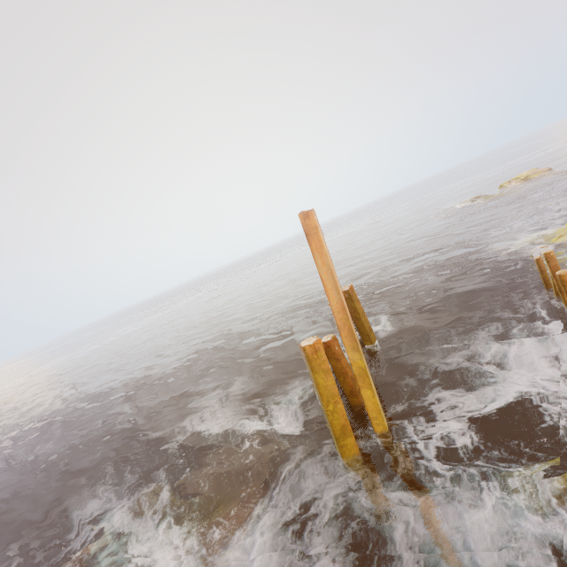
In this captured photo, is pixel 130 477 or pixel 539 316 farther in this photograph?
pixel 130 477

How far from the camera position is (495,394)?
23.6 feet

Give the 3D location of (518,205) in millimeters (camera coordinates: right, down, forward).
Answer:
(21585, -7195, 26016)

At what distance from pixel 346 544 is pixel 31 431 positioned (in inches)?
1022

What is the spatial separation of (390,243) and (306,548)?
110 feet

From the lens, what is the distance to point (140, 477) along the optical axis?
32.9 feet

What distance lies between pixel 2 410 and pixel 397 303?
47.4 metres

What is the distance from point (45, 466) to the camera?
46.5 ft

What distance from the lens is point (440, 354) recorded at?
9.66 m

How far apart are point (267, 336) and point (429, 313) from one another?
10.5 meters

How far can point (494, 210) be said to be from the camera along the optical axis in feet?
92.1

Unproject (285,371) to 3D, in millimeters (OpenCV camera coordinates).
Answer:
(104, 4122, 13258)

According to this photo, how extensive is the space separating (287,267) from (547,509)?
5438 cm

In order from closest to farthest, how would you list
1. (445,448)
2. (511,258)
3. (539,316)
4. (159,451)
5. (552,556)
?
(552,556)
(445,448)
(539,316)
(159,451)
(511,258)

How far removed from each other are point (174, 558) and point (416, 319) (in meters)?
11.6

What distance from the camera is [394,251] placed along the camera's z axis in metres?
29.2

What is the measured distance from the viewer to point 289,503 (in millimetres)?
6656

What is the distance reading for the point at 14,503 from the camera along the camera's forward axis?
11.9 m

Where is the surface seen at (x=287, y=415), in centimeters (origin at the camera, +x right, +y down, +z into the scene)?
(14, 463, 998)

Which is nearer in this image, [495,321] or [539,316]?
[539,316]

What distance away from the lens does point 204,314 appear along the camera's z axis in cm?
4178

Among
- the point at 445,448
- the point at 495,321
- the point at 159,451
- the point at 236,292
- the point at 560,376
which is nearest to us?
the point at 445,448
